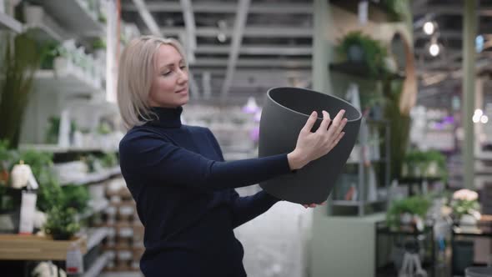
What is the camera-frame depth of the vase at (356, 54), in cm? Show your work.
Edges: (355, 44), (355, 62)
Actual size across the view ≈ 15.6 cm
Size in pixels = 62 − 44 = 18 px
Focal length ≈ 520 px
Depth = focal length × actual size / size in pixels = 520 × 15.6 / 18 = 450.7 cm
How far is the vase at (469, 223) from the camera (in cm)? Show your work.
Edges: (459, 226), (477, 226)
Actual size across the view ≈ 14.2 cm
Size in pixels = 477 − 459 = 18 px
Depth = focal length × actual size / size in pixels = 520 × 14.2 / 18 = 410.2 cm
